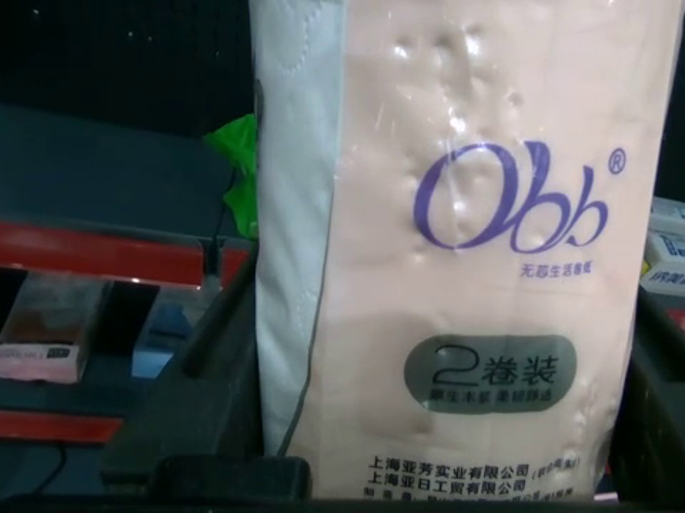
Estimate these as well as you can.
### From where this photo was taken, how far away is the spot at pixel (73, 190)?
42.0 cm.

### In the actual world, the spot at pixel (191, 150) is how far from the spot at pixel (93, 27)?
18.6 cm.

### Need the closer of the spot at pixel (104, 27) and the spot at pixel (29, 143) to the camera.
The spot at pixel (29, 143).

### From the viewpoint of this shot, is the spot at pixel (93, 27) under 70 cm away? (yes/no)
Yes.

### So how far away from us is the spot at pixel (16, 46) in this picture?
52.1 cm.

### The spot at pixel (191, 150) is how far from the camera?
47.9 cm.

